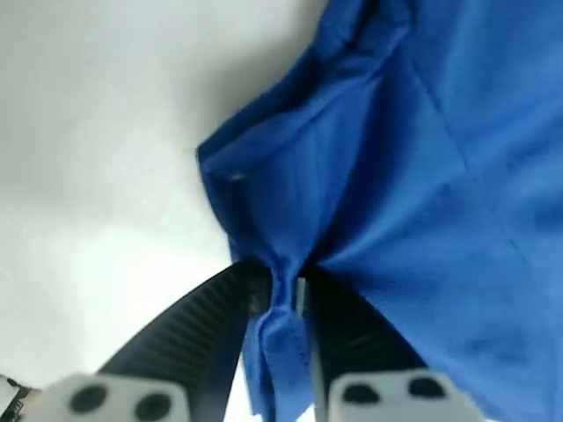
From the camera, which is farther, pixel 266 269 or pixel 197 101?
pixel 266 269

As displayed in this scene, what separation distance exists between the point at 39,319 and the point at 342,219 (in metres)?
0.113

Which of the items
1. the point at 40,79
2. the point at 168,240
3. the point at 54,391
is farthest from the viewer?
the point at 168,240

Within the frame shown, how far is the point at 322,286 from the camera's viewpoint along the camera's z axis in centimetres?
11.4

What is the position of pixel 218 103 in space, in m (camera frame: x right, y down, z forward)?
(-0.013, -0.023, 0.091)

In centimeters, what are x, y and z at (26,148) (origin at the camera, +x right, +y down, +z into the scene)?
(-6.5, -1.5, 10.5)

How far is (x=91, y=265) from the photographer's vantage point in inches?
4.92

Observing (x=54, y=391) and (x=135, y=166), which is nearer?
(x=54, y=391)

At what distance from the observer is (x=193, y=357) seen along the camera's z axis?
0.087 metres

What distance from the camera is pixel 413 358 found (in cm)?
8.6

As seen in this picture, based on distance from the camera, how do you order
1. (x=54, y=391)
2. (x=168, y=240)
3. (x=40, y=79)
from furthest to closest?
1. (x=168, y=240)
2. (x=40, y=79)
3. (x=54, y=391)

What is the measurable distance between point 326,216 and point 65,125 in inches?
2.88

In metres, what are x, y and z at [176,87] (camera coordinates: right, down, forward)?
(-0.023, -0.027, 0.090)

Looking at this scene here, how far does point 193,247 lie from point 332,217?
0.136 ft

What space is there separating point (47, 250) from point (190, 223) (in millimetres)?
49

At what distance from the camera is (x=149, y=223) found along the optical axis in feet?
0.370

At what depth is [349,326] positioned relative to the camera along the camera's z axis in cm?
9.6

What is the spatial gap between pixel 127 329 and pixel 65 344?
0.029m

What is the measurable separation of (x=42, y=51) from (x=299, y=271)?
88mm

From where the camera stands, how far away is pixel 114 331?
0.462ft

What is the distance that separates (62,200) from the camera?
11.3 cm

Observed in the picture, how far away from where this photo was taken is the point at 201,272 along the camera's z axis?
11.9 centimetres
